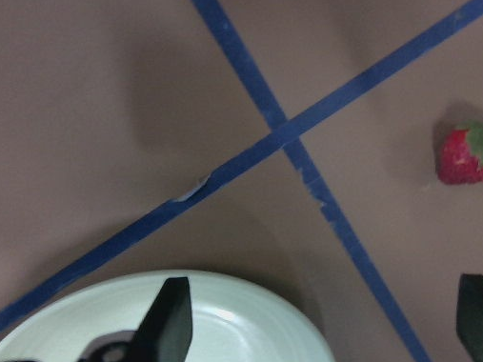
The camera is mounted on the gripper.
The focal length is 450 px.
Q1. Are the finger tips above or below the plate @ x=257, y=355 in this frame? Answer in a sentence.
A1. The finger tips appear above the plate @ x=257, y=355 in the frame.

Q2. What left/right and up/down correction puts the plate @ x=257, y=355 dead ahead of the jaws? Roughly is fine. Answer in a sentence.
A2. I'd say 1 inch left and 3 inches down.

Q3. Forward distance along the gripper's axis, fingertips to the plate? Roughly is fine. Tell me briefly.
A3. Approximately 3 inches.

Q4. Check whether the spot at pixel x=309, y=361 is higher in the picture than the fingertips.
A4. No.

